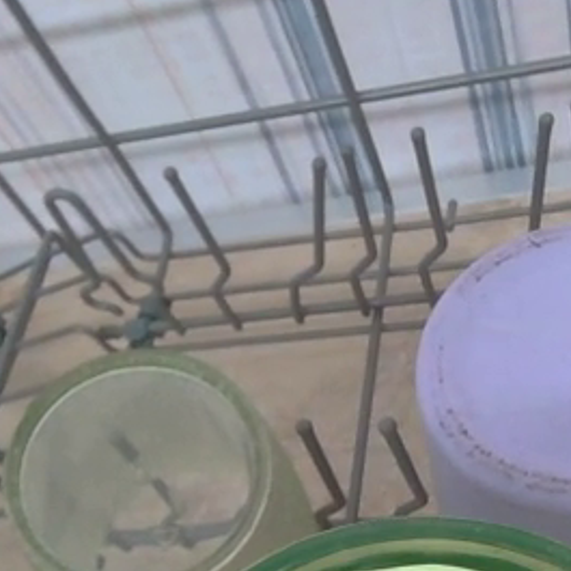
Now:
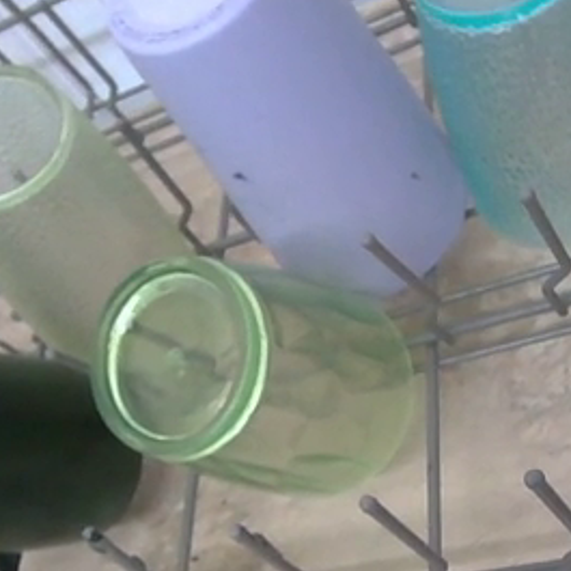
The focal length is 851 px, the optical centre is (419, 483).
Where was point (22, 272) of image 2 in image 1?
out of view
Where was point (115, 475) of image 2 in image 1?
out of view
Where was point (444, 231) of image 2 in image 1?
out of view
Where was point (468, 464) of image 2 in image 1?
out of view
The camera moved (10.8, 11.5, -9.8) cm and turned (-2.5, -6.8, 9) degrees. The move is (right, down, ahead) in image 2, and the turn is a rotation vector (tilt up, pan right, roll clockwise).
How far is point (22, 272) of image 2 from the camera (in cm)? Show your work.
In image 1: out of view, so can't triangulate
Estimated depth ≈ 30.9 cm
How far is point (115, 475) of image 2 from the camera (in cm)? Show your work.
In image 1: out of view, so can't triangulate
Estimated depth ≈ 35.6 cm
